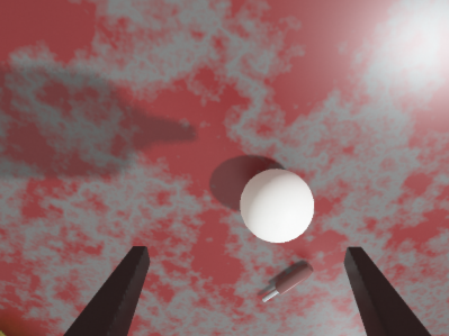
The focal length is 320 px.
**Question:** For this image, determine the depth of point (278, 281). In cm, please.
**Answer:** 24.4cm

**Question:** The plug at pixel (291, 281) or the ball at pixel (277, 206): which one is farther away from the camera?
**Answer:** The plug

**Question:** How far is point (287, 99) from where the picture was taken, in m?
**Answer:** 0.178m

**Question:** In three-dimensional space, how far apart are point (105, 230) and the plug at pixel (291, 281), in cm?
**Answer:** 14.1cm

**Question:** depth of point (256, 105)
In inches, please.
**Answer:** 7.1in

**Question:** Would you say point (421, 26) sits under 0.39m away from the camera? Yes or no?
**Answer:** Yes

